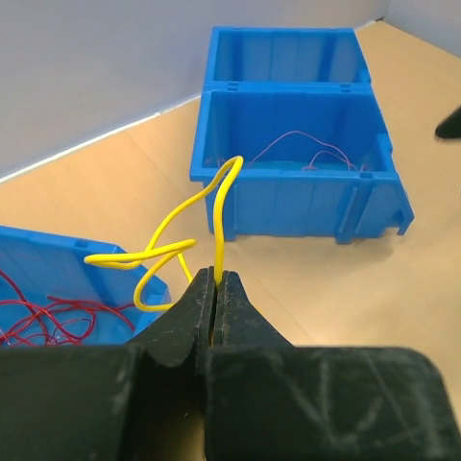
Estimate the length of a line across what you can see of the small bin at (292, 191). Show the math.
Real span: about 17.3 cm
Edge pixels: (300, 89), (301, 235)
Span in the image = sqrt((301 - 300)^2 + (235 - 89)^2) = 146 px
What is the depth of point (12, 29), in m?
0.414
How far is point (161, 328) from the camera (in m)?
0.087
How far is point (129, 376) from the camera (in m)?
0.037
